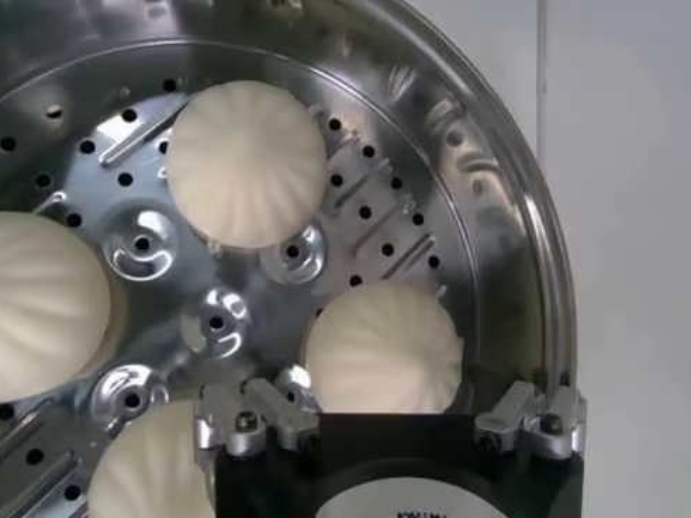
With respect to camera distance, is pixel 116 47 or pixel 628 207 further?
pixel 628 207

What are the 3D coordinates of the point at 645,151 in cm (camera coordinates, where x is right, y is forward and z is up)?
(31.1, 46.4, 11.1)

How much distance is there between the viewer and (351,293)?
222 millimetres

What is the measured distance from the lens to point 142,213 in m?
0.227

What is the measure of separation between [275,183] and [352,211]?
59 millimetres

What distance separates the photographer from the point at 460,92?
7.35 inches

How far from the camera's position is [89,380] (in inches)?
8.47

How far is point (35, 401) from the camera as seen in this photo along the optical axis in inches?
8.25

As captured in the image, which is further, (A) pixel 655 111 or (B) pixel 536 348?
(A) pixel 655 111

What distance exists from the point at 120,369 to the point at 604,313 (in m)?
0.414

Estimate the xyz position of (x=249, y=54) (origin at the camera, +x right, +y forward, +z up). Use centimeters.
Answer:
(-5.0, 24.2, 10.7)

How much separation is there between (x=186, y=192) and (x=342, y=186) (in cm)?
8.2

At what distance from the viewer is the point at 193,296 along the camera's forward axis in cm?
22.8

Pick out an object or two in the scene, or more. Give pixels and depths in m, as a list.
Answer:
- steamed baozi (248,162): 0.194 m

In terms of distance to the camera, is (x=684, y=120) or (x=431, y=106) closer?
(x=431, y=106)

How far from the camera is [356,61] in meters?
0.228

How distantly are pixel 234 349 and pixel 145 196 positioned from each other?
87 mm

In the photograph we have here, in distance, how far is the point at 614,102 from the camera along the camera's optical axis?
18.21 inches
